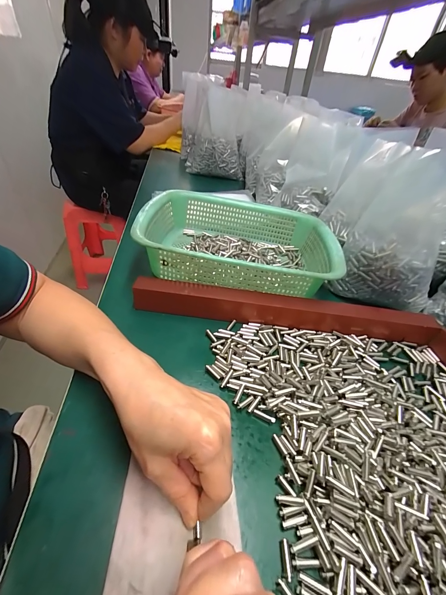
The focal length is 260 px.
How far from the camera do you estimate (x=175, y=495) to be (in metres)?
0.18

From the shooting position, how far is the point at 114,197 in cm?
115.8

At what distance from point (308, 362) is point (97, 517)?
0.24 m

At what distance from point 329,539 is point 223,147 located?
86.1cm

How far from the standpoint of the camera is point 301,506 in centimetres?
20.3

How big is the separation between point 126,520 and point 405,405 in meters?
0.28

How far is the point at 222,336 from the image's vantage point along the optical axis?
33.0 cm

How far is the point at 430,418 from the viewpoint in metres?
0.28

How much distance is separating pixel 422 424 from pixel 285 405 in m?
0.15

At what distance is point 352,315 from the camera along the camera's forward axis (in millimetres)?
342

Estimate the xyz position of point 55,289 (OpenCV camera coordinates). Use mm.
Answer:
(-195, -10, 306)

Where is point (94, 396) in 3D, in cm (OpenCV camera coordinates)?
(-12.2, 9.5, 25.2)

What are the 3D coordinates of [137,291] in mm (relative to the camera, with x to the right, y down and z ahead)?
(-108, -8, 334)

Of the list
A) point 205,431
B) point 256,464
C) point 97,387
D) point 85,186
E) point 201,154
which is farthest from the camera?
point 85,186

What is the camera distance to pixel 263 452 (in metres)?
0.24

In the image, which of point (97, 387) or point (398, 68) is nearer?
point (97, 387)

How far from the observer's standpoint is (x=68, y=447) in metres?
0.22

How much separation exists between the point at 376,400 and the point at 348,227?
0.998 ft

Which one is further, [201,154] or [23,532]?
[201,154]

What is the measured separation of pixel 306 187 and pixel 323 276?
0.28 metres

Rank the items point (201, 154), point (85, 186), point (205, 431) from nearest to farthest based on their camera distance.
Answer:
point (205, 431)
point (201, 154)
point (85, 186)

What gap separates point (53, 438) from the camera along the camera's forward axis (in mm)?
224

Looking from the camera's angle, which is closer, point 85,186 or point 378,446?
point 378,446
